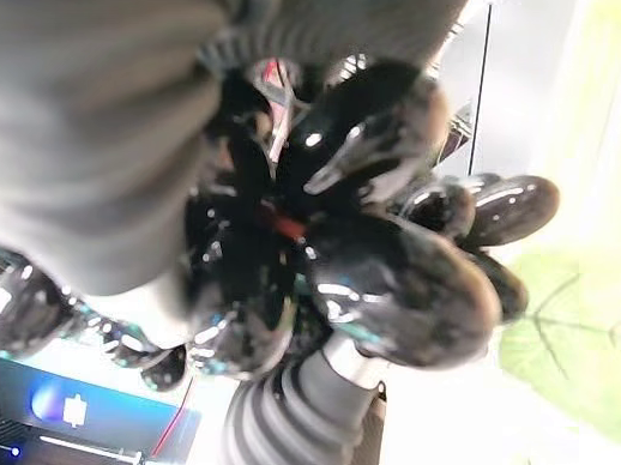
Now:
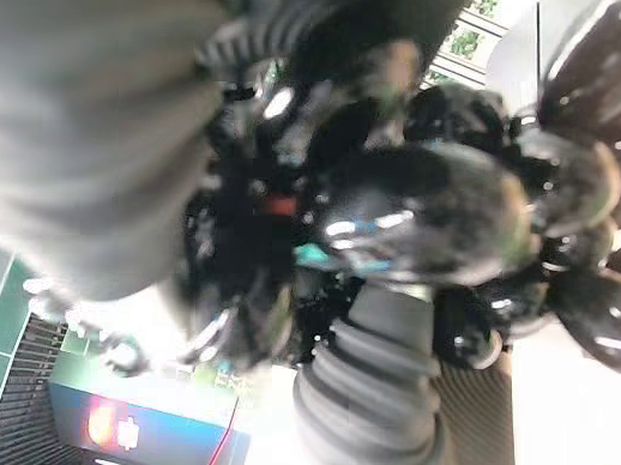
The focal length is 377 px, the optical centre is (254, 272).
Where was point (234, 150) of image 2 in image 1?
moved
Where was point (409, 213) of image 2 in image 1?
moved
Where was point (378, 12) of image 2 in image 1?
moved
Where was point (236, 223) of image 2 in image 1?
moved
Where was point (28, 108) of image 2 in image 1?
on the gripper
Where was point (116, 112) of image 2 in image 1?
on the gripper
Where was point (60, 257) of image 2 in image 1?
on the gripper
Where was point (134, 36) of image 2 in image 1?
on the gripper
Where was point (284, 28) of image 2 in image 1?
on the gripper
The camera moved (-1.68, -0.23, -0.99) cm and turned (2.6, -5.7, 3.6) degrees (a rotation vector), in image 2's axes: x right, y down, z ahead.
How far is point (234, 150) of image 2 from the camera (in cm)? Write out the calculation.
In image 1: it moved, so can't triangulate
Estimated depth ~ 8.2 cm
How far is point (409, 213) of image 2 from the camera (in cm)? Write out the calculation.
In image 1: it moved, so can't triangulate
Estimated depth ~ 7.2 cm
